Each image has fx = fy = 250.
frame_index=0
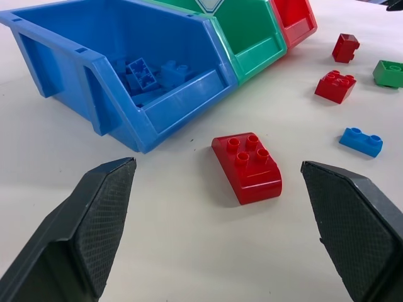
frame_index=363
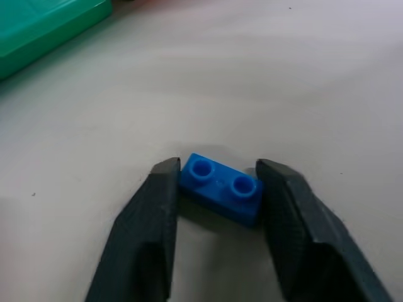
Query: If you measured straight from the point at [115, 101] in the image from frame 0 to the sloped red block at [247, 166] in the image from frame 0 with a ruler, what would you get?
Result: 10.0cm
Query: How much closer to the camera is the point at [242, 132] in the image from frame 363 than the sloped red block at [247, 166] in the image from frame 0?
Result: 6.4cm
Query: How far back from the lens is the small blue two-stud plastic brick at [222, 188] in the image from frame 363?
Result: 9.5cm
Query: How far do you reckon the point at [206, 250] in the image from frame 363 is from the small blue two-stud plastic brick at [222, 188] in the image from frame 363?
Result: 2.3cm
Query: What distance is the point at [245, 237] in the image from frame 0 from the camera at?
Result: 15.1cm
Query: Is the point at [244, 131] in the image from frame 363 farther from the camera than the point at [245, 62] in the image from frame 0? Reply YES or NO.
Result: NO
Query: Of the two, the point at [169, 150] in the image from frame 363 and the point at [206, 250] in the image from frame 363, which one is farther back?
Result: the point at [169, 150] in the image from frame 363
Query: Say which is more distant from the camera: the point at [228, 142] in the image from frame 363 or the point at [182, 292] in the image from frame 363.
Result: the point at [228, 142] in the image from frame 363
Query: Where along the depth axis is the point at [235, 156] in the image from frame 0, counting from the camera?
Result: 18.3cm
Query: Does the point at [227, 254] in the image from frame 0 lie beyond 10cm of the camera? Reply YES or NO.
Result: YES
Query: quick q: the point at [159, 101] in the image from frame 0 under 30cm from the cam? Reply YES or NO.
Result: YES
